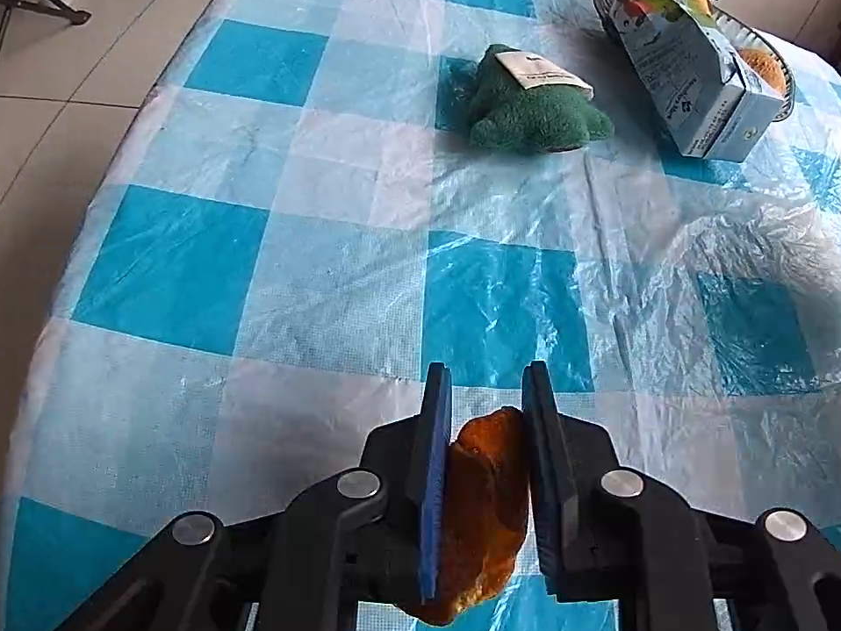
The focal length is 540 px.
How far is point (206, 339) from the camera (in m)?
0.140
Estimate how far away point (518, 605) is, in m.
0.117
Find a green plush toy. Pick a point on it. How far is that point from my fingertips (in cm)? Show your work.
Where the fingertips would meet: at (478, 385), depth ≈ 13.1 cm
Green plush toy: at (543, 118), depth ≈ 20.5 cm
Ahead = object depth - fingertip depth = 20.5 - 13.1 = 7.4 cm
Right of the fingertips ≈ 2.5 cm
Down from the fingertips ≈ -8.3 cm
Straight-line distance = √(ahead² + right² + down²) = √(7.4² + 2.5² + (-8.3)²) = 11.4 cm
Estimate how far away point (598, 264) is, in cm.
19.6
